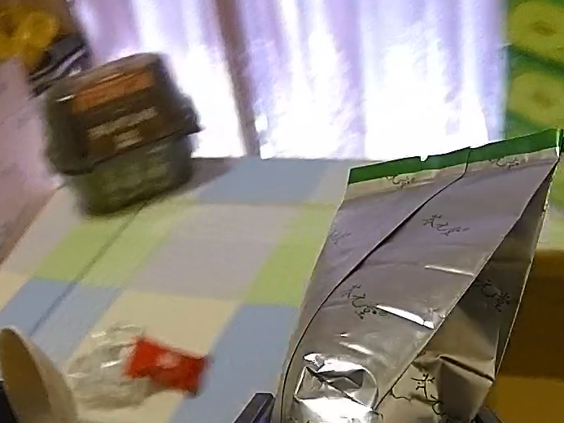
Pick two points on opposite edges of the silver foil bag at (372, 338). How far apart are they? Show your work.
True size ≈ 3.9 cm
Edge pixels: (300, 318), (494, 374)
Size in pixels = √((494 − 300)² + (374 − 318)²) = 202 px
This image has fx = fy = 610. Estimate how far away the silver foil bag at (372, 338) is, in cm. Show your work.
Depth = focal length × true size ÷ size in pixels = 610 × 3.9 ÷ 202 = 11.8 cm
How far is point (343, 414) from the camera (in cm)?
9.7
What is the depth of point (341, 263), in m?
0.131
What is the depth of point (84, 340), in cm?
56.9
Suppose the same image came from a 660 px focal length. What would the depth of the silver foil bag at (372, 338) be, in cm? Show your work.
Depth = focal length × true size ÷ size in pixels = 660 × 3.9 ÷ 202 = 12.7 cm
